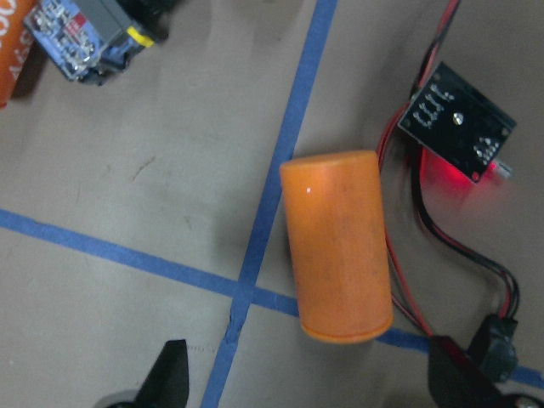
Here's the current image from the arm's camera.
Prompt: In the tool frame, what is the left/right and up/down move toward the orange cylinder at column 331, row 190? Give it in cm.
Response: 1.2 centimeters right; 6.2 centimeters up

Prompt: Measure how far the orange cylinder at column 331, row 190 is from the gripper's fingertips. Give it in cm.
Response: Approx. 6.5 centimeters

